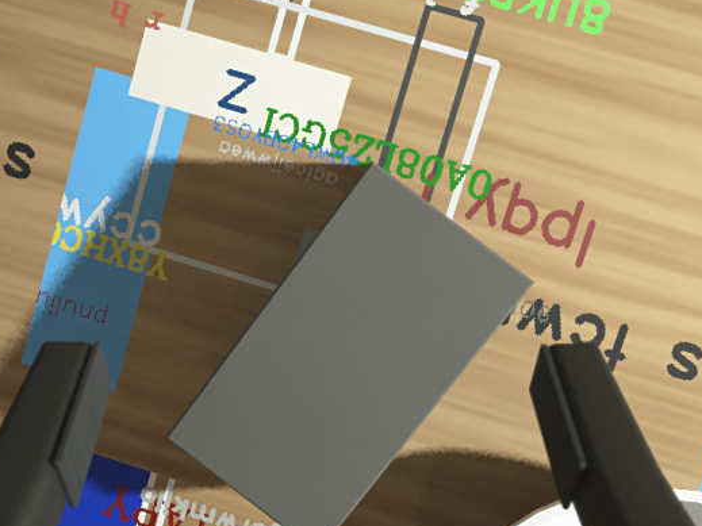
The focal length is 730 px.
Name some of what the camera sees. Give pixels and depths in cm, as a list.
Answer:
- box (348,357): 19.5 cm

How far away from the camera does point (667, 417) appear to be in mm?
243

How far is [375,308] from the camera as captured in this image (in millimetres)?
193

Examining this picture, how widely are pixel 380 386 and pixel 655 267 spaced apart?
0.343 ft

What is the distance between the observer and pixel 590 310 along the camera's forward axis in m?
0.24

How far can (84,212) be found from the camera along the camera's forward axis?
0.807 feet

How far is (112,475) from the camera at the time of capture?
25.6cm

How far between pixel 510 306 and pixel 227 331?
0.333 ft

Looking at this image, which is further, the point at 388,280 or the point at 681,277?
the point at 681,277

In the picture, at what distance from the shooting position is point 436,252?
0.624 feet

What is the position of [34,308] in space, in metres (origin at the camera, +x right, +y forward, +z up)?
(-0.110, 0.251, -0.016)

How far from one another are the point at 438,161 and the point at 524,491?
11.4cm

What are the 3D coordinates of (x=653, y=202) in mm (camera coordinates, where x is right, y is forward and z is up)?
(96, 236, 19)

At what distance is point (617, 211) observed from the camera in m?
0.24

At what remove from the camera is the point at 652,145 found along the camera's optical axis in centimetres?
23.4

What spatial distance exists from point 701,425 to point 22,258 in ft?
0.77
